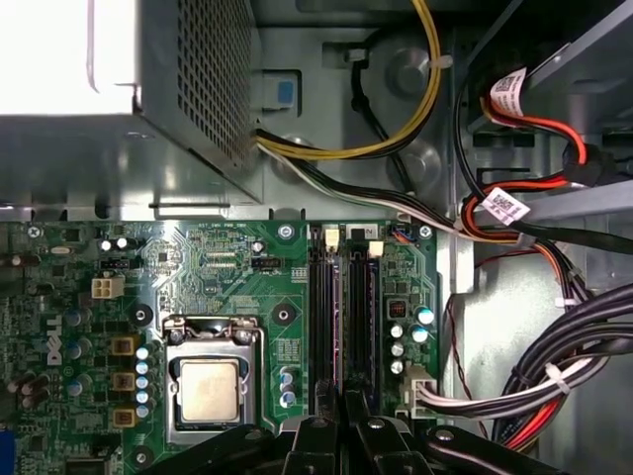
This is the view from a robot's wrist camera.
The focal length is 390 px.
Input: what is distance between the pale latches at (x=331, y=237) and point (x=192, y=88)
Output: 4.4 inches
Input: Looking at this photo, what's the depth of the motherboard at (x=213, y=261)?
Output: 8.1 inches
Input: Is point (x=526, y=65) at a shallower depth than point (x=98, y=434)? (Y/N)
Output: Y
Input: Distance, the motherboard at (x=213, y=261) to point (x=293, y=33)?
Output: 5.2 inches
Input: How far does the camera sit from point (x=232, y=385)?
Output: 7.8 inches
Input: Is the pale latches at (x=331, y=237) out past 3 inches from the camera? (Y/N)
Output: Y
